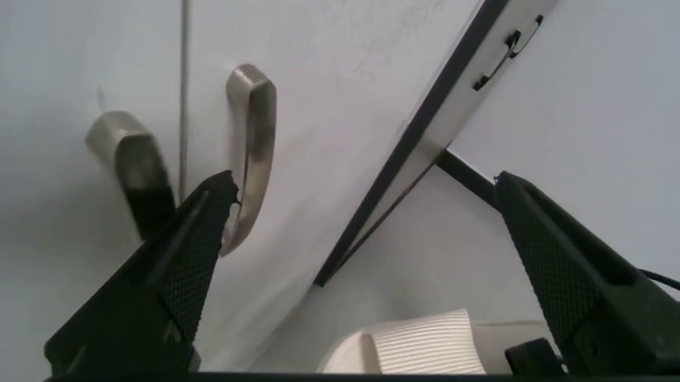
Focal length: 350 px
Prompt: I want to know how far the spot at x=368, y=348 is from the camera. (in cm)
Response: 26.5 cm

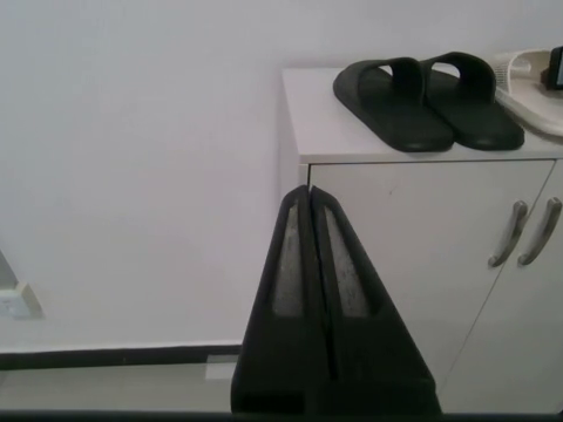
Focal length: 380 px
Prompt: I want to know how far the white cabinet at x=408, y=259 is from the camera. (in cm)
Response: 42.0 cm

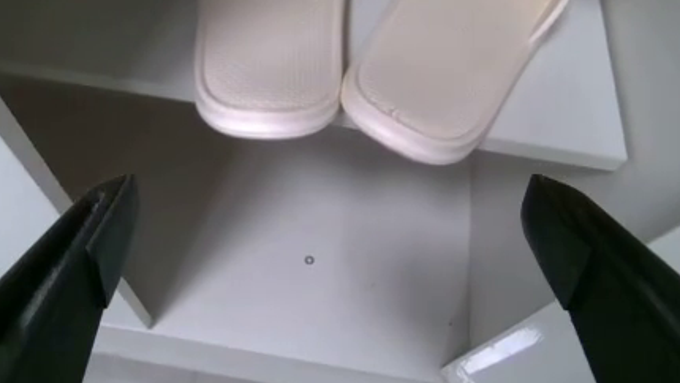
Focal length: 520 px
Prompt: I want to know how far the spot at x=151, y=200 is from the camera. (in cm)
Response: 52.8 cm

